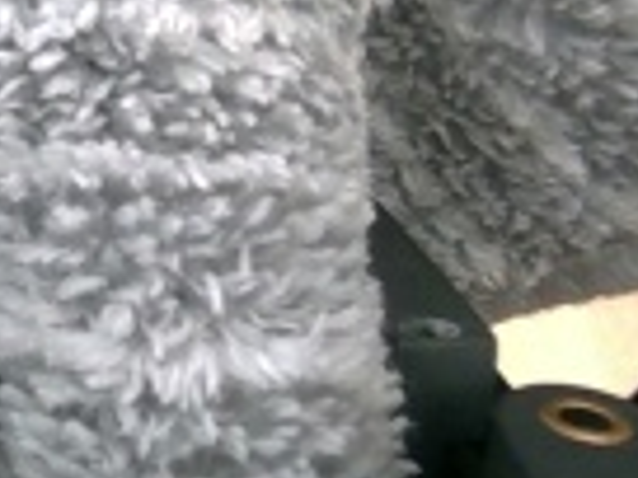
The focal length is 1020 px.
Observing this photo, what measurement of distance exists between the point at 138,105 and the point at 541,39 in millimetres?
51

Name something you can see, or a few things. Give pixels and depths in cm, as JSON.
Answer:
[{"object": "cloth", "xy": [199, 44], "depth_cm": 7.2}]

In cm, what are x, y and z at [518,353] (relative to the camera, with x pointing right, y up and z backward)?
(5.7, -3.4, -33.2)

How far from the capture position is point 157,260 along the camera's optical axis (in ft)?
0.237

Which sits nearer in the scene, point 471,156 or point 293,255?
point 293,255

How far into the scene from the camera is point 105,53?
7.1cm

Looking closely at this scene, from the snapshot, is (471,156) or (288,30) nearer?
(288,30)

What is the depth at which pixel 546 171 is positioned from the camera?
4.85 inches

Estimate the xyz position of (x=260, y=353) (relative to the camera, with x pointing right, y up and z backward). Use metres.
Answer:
(-0.004, -0.008, -0.074)

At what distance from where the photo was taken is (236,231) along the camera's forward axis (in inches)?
2.90

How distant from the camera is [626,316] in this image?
336 millimetres

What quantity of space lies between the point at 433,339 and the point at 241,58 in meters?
0.027

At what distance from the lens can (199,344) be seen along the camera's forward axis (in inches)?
2.86

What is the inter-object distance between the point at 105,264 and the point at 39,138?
1.0cm

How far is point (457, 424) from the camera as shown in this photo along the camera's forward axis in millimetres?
83

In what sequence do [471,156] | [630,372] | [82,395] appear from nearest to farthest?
1. [82,395]
2. [471,156]
3. [630,372]

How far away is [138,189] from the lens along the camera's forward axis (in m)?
0.072
